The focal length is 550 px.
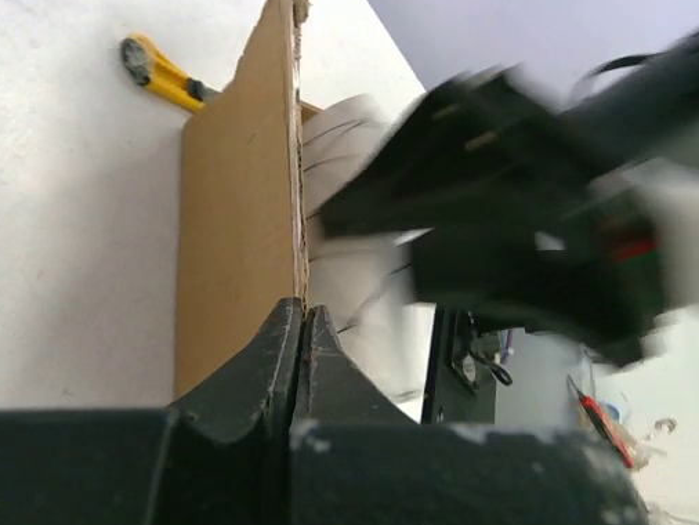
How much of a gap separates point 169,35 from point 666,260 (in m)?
0.340

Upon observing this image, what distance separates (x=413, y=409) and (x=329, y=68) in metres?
0.343

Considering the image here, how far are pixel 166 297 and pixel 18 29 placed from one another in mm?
167

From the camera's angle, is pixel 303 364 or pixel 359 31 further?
pixel 359 31

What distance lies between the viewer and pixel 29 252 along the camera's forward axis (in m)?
0.258

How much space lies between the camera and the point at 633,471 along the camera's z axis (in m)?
0.969

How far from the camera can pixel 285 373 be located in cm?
9.3

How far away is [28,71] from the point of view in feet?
0.914

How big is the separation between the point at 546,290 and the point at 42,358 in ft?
0.751

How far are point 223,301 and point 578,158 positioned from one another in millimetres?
170

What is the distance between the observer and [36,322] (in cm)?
25.3

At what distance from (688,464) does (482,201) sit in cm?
250.0

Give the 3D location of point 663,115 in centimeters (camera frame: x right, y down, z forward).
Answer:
(10.8, -5.1, 19.0)

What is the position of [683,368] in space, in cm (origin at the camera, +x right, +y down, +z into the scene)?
(141.7, 44.9, 237.1)

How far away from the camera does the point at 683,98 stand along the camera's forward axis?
0.190 metres

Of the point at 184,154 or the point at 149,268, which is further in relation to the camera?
the point at 184,154

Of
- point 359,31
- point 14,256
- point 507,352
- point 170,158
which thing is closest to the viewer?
point 14,256

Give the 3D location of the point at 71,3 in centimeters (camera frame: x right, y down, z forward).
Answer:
(-16.6, -15.5, 31.1)

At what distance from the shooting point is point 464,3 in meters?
0.686

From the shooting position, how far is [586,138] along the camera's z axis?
18.7 cm

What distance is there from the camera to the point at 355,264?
0.239 meters

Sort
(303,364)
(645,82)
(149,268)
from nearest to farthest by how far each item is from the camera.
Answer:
(303,364) → (645,82) → (149,268)
